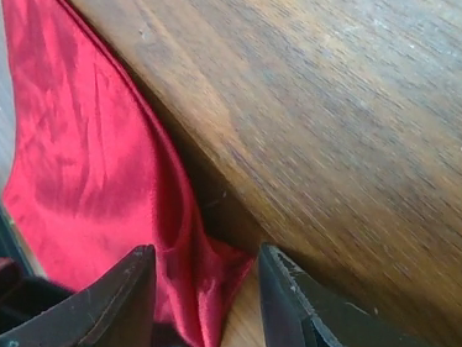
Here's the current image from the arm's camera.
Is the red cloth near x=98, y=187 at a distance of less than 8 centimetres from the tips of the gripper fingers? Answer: No
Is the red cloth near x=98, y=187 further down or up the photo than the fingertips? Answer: Up
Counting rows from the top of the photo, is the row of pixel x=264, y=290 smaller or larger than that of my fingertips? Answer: Larger
